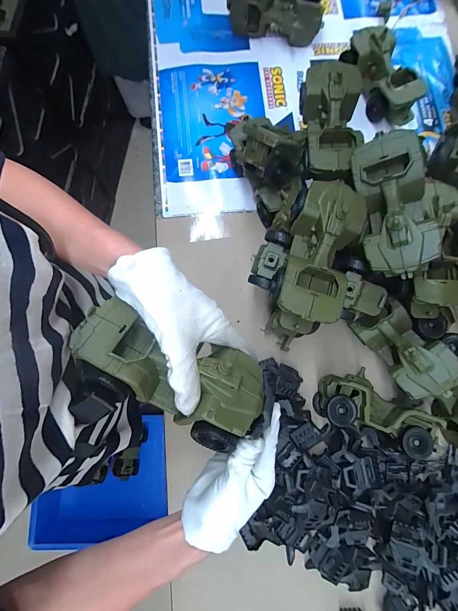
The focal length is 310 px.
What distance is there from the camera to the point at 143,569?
0.28 metres

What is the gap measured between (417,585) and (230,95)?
887 millimetres

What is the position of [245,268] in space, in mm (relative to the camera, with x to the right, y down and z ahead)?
(29, -66, 545)

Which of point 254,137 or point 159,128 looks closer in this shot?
point 254,137

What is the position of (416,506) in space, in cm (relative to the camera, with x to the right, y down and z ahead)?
(27.1, 29.0, 44.2)

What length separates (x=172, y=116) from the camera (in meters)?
0.60

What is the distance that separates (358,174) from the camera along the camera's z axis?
401 mm

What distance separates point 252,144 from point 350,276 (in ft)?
0.80

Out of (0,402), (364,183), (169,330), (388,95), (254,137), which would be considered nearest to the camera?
(0,402)

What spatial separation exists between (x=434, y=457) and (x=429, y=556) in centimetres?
13.9

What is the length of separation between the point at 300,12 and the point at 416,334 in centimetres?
62.6

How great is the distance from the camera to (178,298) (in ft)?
0.90

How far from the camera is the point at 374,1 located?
2.163 ft

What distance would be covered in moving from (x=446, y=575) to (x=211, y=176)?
2.341 ft

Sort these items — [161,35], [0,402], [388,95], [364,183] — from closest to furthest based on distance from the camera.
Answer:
1. [0,402]
2. [364,183]
3. [388,95]
4. [161,35]

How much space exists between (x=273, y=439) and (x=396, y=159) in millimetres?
365

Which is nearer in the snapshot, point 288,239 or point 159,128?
point 288,239

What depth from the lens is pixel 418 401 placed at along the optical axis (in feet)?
1.43

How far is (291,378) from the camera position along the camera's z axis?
48.8 cm

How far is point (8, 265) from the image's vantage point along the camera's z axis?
0.21 meters

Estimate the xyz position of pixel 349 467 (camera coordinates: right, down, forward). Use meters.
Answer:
(0.174, 0.234, 0.443)

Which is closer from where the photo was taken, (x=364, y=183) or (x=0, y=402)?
(x=0, y=402)

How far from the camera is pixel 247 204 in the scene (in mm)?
572
